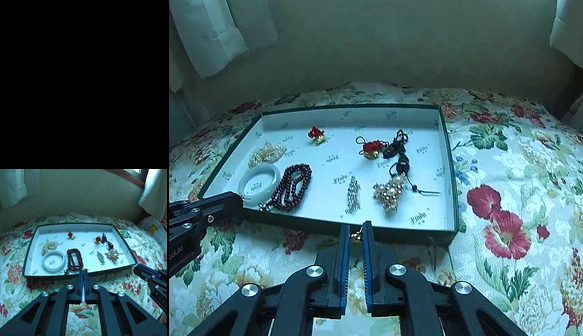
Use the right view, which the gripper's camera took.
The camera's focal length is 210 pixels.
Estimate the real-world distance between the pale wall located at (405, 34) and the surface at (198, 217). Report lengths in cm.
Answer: 53.4 cm
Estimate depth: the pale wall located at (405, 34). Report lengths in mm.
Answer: 440 mm
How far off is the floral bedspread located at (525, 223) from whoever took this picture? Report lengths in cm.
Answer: 19.4 cm
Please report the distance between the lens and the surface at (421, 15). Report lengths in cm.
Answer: 40.3 cm
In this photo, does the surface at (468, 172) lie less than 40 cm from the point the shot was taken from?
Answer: Yep
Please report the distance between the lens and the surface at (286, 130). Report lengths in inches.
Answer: 14.1 in
